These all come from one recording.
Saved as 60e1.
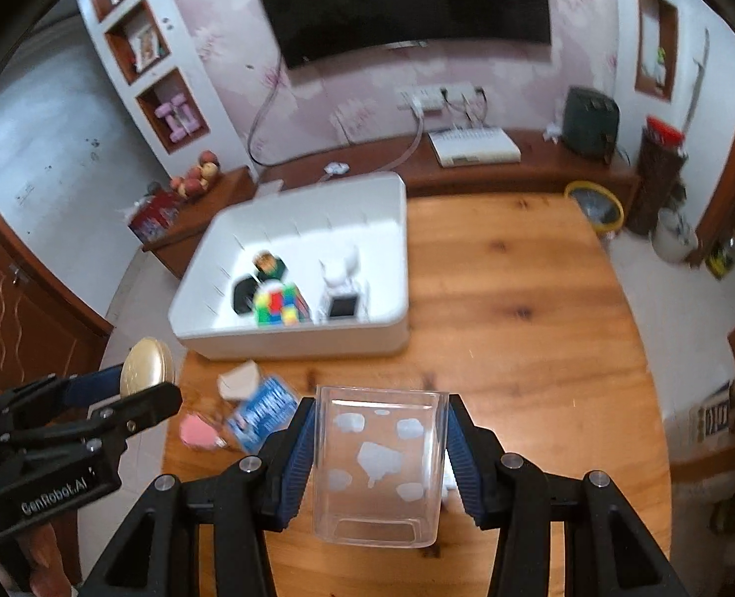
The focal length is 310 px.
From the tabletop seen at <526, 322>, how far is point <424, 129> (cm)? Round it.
Roughly 116 centimeters
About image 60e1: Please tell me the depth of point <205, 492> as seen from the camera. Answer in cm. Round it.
Roughly 6 centimeters
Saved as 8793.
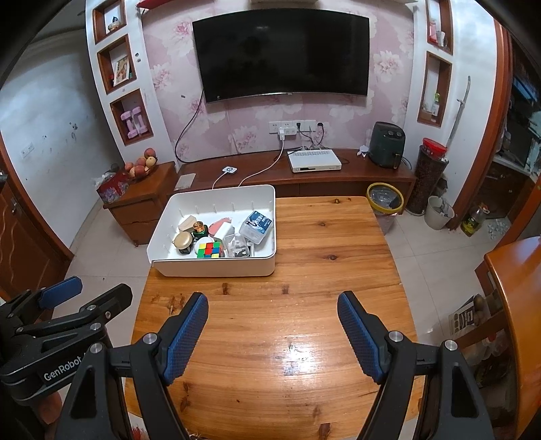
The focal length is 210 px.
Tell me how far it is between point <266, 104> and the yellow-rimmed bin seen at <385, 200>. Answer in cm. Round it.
Roughly 97 centimeters
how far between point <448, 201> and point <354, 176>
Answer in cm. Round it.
Roughly 92 centimeters
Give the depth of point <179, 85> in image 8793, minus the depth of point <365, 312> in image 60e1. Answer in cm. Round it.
61 centimeters
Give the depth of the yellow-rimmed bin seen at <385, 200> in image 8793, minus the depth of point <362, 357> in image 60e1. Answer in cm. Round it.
82 centimeters
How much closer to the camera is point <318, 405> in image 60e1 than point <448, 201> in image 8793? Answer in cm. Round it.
111 centimeters
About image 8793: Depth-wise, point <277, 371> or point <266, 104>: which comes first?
Point <277, 371>
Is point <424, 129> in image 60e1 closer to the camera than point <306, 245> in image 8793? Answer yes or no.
No
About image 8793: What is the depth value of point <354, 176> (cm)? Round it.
Roughly 116 centimeters
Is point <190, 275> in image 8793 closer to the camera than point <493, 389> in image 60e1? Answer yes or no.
No
